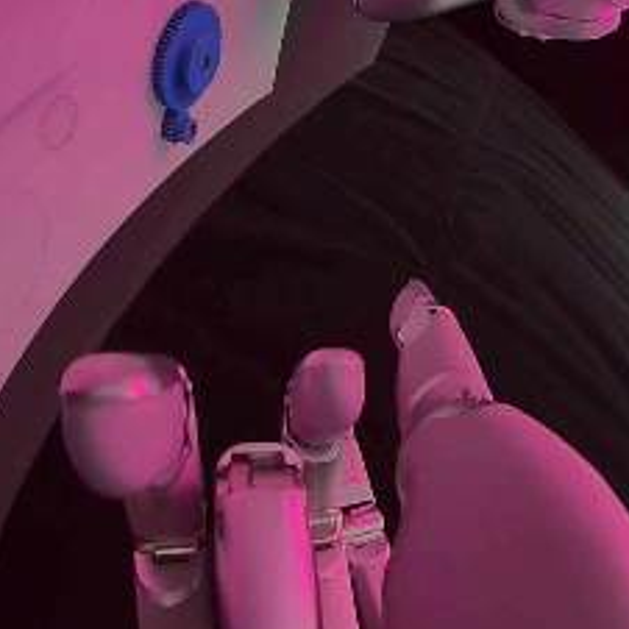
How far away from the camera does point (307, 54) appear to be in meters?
0.456

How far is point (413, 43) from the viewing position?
1838 millimetres

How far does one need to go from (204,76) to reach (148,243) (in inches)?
5.07

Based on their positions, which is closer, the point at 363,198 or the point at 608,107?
the point at 363,198

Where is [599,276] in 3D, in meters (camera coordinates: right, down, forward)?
(1.281, -0.215, 1.410)

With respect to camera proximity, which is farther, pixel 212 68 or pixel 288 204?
pixel 288 204

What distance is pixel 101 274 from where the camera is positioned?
28.1 centimetres

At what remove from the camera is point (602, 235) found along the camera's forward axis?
167.0cm

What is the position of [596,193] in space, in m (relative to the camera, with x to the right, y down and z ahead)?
(1.733, -0.748, 1.961)

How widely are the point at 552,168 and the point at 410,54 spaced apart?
900 millimetres

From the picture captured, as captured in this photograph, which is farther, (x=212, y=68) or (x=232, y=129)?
(x=232, y=129)

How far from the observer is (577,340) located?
108.8cm

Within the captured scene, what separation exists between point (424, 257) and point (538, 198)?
911mm

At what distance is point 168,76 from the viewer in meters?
0.238

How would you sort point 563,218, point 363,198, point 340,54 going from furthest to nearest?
point 563,218 > point 363,198 > point 340,54

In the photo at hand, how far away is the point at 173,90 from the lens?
24.9 centimetres

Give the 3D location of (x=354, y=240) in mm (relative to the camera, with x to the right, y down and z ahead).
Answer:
(94, -146, 931)

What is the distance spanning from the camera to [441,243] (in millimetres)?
1048

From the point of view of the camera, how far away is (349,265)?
881 mm

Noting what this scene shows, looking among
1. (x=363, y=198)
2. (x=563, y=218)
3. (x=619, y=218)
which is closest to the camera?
(x=363, y=198)

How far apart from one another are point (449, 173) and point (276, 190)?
2.173ft

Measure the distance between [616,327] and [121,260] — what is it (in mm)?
1721

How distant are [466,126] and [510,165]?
0.808 ft
